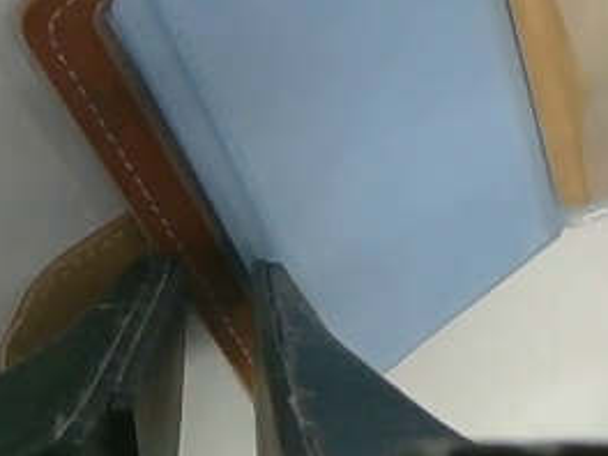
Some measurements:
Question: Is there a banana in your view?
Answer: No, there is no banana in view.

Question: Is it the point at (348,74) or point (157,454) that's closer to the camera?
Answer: point (157,454)

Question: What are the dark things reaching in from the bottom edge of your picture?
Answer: The gripper's fingers

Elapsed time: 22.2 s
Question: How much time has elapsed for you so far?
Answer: 22.2 seconds have elapsed.

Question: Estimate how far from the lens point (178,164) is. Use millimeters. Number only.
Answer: 142

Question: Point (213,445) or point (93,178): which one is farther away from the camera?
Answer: point (213,445)

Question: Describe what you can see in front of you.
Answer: A flat, pale blue item with a smooth surface lies at an angle across the view, next to a brown strip with light stitching. Dark gripper fingers reach in from the bottom, and tan or brown pieces show at the left and the upper right. The surface around them is pale.

